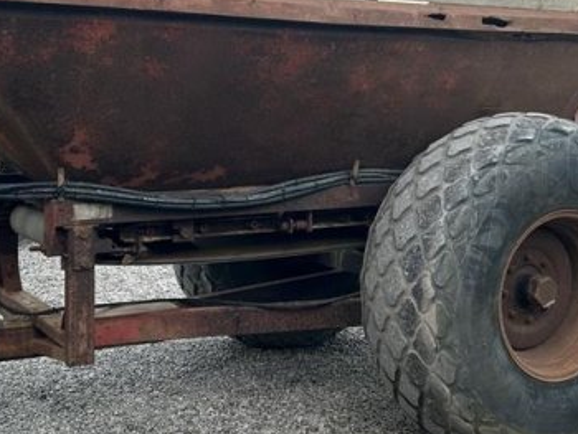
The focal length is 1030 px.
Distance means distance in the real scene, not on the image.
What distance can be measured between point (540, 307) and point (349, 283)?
1.12 meters

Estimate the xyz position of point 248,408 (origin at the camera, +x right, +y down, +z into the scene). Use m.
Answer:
(-0.17, 0.81, 4.43)

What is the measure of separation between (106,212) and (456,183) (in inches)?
48.2

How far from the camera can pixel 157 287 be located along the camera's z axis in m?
7.36

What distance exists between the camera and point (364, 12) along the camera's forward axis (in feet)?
11.8

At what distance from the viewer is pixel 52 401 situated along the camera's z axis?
4582 mm

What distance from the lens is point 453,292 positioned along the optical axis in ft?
11.5

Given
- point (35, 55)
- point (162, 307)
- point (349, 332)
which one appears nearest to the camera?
point (35, 55)

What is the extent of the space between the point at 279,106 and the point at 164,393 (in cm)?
162

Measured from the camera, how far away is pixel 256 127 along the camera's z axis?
370 centimetres

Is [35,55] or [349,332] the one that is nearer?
[35,55]

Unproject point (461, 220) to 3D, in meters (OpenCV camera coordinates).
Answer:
(0.60, 0.01, 3.56)

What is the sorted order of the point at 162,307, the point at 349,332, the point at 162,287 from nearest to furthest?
the point at 162,307 < the point at 349,332 < the point at 162,287

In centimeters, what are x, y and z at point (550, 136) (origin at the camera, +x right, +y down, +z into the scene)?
(97, -30, 378)

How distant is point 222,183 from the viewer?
3843 mm

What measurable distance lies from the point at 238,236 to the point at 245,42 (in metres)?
1.02

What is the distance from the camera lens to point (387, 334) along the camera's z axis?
11.8 feet

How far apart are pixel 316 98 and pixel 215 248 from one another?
77cm

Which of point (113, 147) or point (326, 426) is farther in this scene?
point (326, 426)

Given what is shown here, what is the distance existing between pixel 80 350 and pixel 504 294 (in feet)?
5.21

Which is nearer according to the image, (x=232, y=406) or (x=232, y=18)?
(x=232, y=18)

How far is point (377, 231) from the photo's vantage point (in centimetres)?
374

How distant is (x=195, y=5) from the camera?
3.31m
